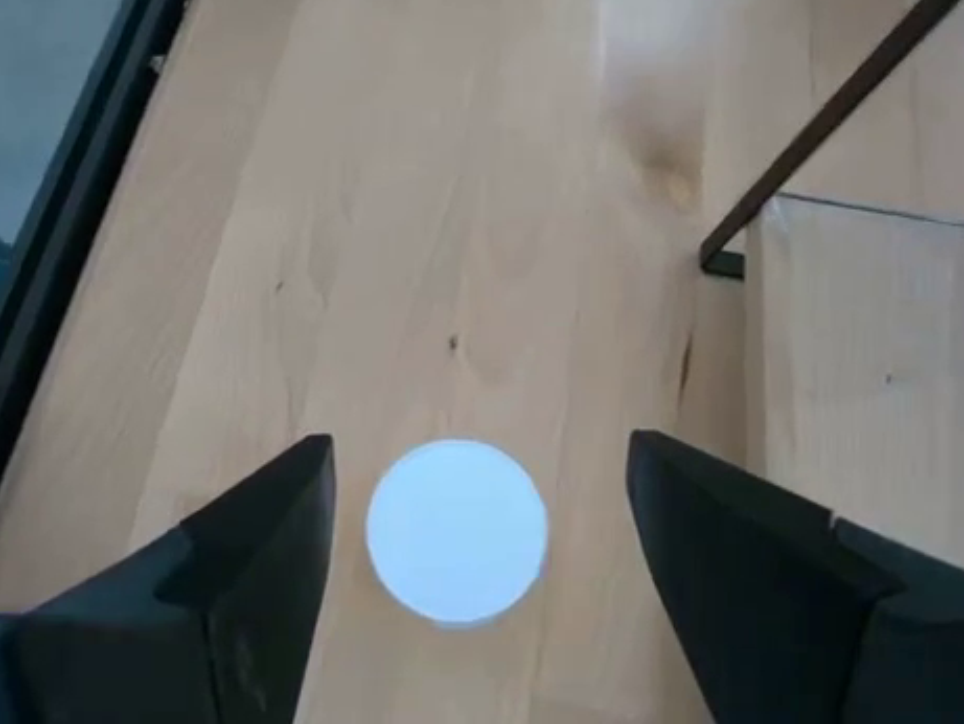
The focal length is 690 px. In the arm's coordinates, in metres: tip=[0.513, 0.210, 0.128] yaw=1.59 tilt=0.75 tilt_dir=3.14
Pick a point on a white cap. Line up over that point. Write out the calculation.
White cap: at (456, 530)
Spot straight below the gripper: (455, 530)
Gap right in the image ~ 0.000 m
Gap up in the image ~ 0.000 m
Image right, in the arm's axes = (cos(yaw), sin(yaw)) = (cos(1.59), sin(1.59)) = (-0.019, 1.000)
Image up, in the arm's axes = (-sin(yaw), cos(yaw)) = (-1.000, -0.019)
Move = gap right * image right + gap up * image up = 0.000 * (-0.019, 1.000) + 0.000 * (-1.000, -0.019) = (0.000, 0.000) m
Goal = tip + move = (0.513, 0.210) + (0.000, 0.000) = (0.513, 0.210) m
Distance to move = sqrt(0.000**2 + 0.000**2) = 0.000 m
Lined up already (within 0.02 m)? 0.000 < 0.02, so yes
